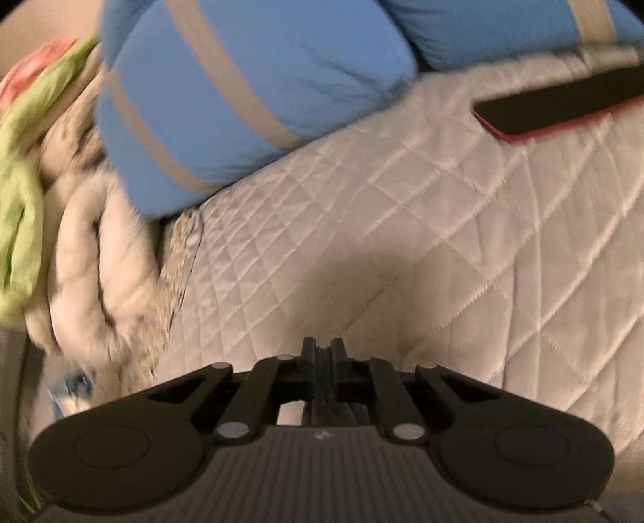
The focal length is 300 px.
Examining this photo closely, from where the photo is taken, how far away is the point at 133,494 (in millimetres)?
32

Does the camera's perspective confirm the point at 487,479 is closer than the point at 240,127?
Yes

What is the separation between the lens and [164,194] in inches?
19.19

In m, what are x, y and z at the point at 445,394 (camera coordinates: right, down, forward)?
(0.032, 0.032, 0.068)

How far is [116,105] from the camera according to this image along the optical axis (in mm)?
368

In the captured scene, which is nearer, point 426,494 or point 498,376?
point 426,494

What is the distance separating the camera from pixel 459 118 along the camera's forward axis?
20.7 centimetres

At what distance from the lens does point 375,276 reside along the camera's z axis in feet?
0.68

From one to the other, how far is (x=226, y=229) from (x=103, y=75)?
0.55m

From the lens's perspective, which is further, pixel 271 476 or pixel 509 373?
pixel 509 373

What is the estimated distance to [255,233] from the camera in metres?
0.37

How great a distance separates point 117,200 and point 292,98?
17.18 inches

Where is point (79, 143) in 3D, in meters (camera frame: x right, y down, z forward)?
(-0.532, -0.282, 0.460)

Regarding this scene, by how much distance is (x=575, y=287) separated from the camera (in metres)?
0.12

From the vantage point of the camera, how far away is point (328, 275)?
0.24 metres

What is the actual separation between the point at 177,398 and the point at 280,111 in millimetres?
329

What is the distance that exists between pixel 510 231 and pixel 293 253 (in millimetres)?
195

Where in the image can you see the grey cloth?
[324, 392]
